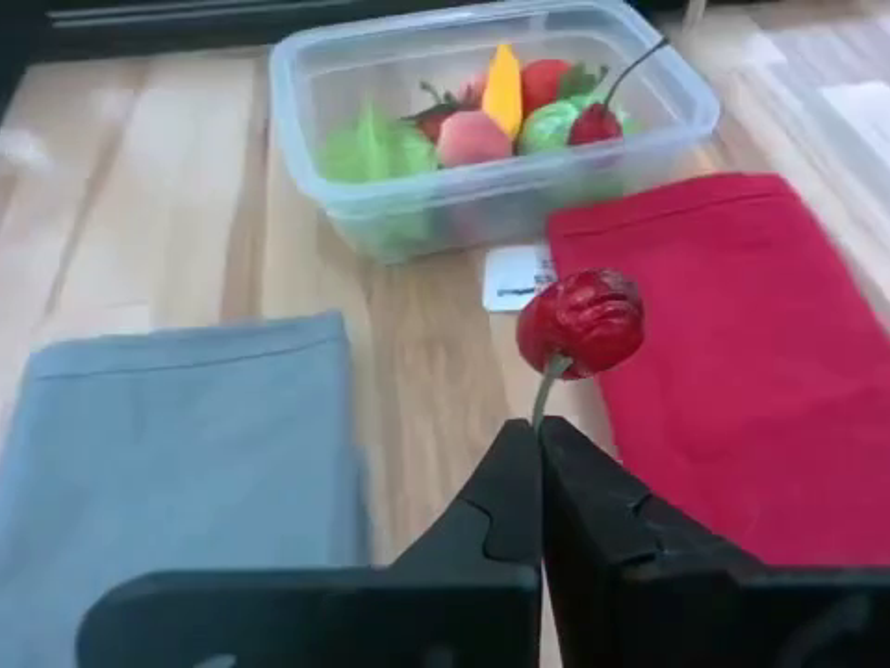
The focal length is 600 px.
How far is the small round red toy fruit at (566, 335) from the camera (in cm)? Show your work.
Real size ~ 2.6 cm
Edge pixels: (526, 362), (636, 289)
Size in pixels = sqrt((636 - 526)**2 + (362 - 289)**2) = 132 px
Distance from the camera = focal length * real size / size in pixels = 600 * 2.6 / 132 = 11.8 cm
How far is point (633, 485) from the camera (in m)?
0.077
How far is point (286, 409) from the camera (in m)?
0.201
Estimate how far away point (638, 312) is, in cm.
12.0
